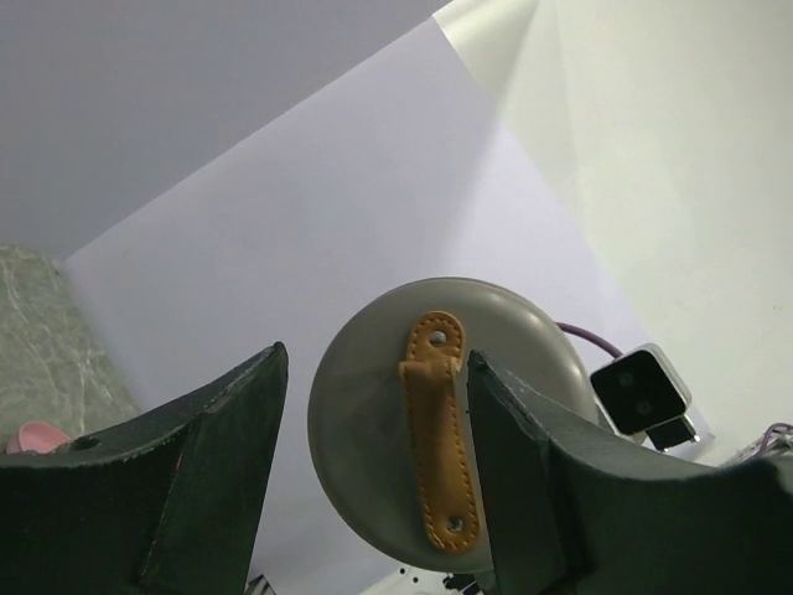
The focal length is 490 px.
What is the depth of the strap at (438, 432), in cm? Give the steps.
Actual size ≈ 8.0 cm
Edges: (428, 314), (448, 550)
Size in the image = √((448 − 428)² + (550 − 314)²) = 237 px
Depth = focal length × actual size / size in the image = 490 × 8.0 / 237 = 16.5 cm
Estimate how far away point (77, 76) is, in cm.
61.7
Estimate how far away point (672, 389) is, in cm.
27.1
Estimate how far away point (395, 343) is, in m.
0.172
